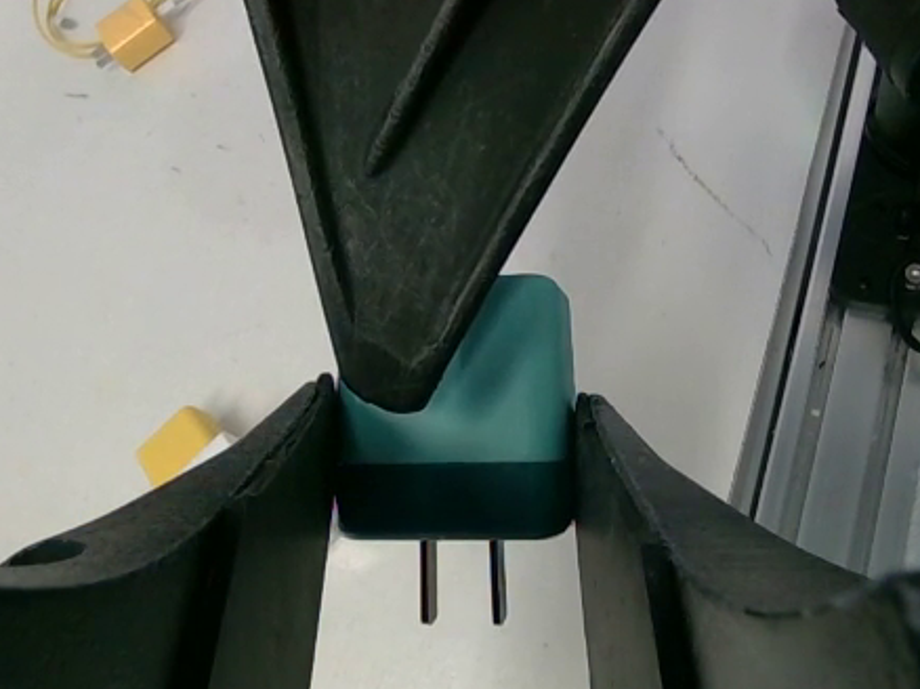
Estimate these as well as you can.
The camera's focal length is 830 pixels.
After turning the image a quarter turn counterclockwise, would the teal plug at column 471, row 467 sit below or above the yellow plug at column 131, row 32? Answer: above
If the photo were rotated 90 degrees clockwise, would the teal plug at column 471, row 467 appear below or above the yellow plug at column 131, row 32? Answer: below
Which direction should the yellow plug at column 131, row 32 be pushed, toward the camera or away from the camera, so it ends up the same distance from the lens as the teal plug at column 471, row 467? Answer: toward the camera
